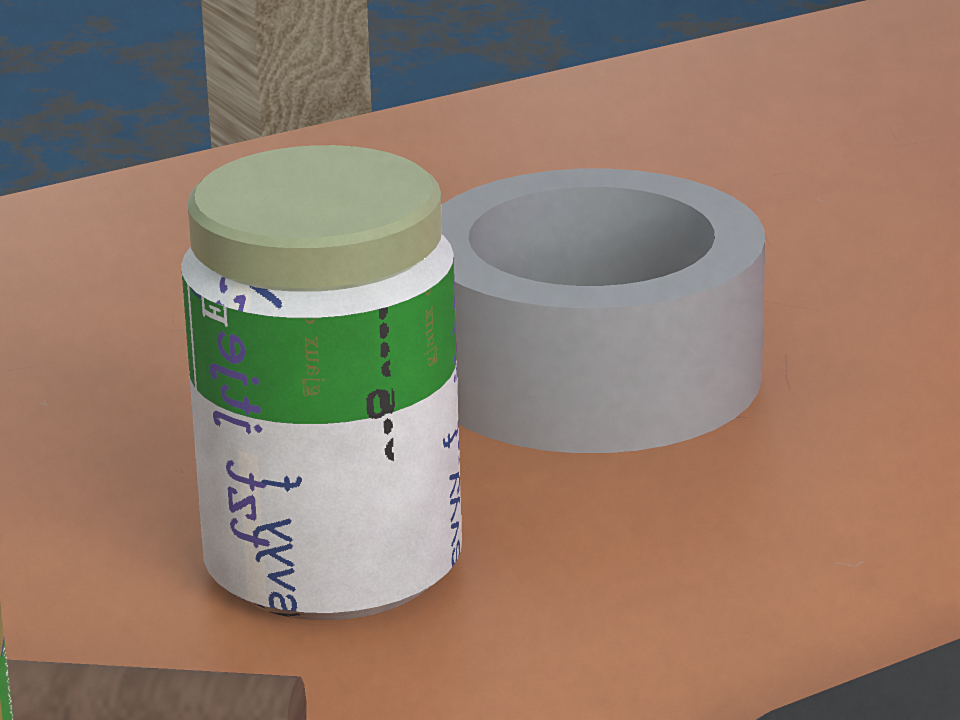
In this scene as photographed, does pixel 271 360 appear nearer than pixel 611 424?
Yes

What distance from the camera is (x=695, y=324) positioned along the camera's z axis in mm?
839

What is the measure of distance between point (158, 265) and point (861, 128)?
0.280m

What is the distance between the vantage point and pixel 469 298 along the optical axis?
84.3 cm

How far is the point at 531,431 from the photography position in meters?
0.850

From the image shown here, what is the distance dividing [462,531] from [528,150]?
0.946 ft

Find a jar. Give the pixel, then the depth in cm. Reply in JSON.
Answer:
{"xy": [323, 380], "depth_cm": 72.8}

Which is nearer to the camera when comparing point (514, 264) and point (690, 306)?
point (690, 306)

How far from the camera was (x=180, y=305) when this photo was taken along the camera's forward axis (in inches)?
37.37

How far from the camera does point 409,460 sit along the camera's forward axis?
0.748 metres

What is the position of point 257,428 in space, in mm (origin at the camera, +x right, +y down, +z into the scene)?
(-58, 18, 738)

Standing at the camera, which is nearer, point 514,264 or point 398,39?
point 514,264

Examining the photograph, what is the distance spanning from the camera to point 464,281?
846 millimetres

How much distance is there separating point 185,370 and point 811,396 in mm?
199

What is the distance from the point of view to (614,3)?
3.176 m

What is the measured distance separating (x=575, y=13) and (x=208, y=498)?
2428 millimetres

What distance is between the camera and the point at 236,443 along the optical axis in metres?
0.744

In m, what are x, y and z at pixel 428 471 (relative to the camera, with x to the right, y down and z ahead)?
(-0.014, 0.030, 0.755)
